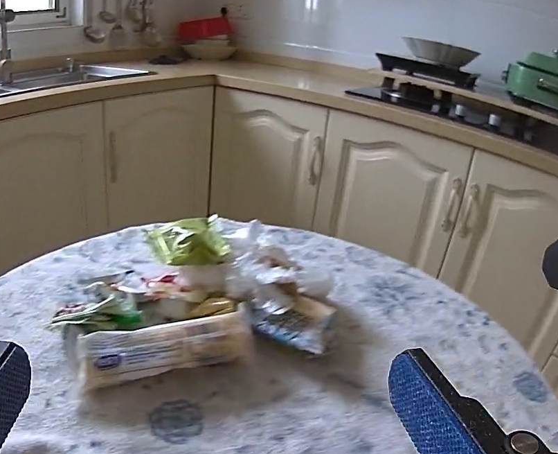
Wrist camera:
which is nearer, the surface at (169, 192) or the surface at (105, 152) the surface at (105, 152)
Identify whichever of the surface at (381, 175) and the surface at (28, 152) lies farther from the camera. the surface at (381, 175)
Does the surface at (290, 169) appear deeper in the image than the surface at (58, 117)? yes
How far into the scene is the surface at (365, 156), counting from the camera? 1.30 m
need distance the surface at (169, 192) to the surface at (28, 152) 0.57 m
